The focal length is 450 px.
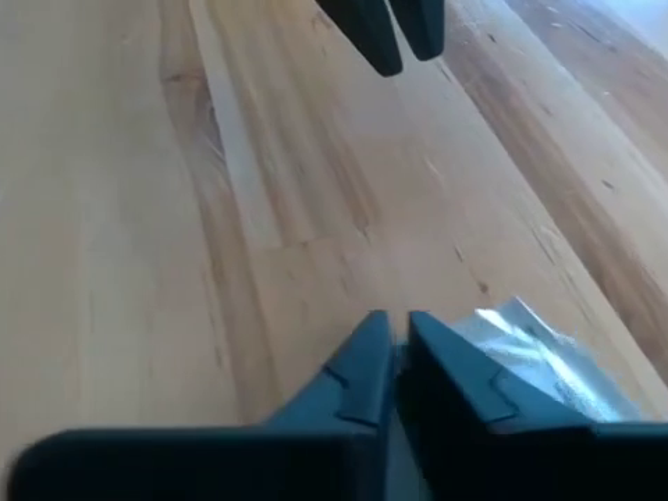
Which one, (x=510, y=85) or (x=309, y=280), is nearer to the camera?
(x=309, y=280)

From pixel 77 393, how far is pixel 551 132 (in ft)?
0.529

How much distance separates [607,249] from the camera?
0.421 feet

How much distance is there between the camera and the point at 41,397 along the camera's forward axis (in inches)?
4.36

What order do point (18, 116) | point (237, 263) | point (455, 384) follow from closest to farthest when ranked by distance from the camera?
1. point (455, 384)
2. point (237, 263)
3. point (18, 116)

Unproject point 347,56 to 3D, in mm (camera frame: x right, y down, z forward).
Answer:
(5, -74, 172)

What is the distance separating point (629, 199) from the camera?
0.450 ft

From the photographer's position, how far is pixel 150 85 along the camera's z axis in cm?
16.4

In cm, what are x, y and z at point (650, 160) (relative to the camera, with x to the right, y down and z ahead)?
(10.7, -3.0, 14.5)

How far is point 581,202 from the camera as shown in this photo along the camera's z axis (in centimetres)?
13.7

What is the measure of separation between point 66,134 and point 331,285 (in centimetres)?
10.4

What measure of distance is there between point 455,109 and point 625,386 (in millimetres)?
102

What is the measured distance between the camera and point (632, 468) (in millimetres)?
35

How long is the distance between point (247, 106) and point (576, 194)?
0.372ft

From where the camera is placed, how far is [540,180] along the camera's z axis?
142mm

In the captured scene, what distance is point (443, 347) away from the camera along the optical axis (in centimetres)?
8.2

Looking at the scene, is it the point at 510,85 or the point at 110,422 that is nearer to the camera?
the point at 110,422

